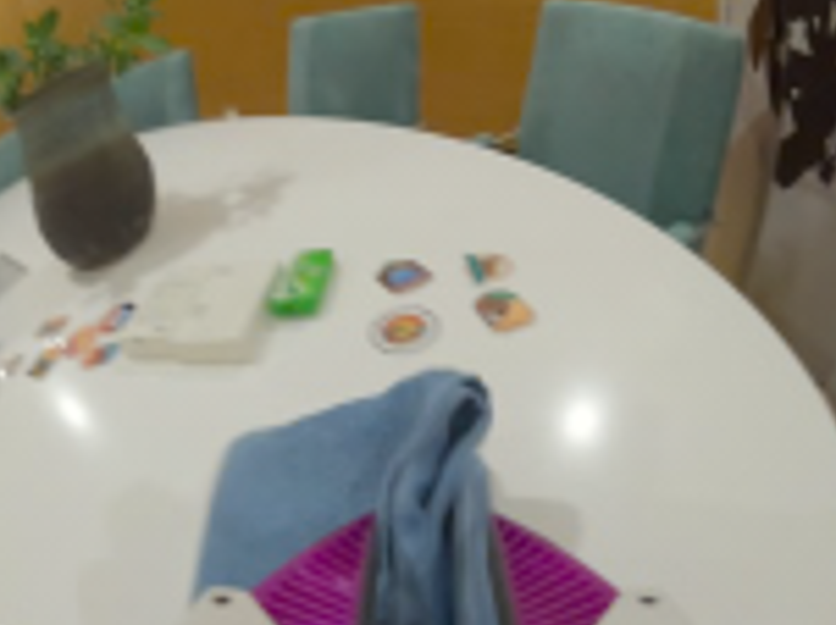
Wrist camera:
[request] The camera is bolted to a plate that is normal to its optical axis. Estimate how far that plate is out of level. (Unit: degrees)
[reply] 52
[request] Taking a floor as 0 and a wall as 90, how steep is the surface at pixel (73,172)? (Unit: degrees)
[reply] 76
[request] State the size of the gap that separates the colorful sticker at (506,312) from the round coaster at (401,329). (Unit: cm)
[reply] 4.0
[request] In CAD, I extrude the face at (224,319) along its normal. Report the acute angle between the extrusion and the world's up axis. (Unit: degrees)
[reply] 1
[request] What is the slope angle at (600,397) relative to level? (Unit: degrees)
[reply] 0
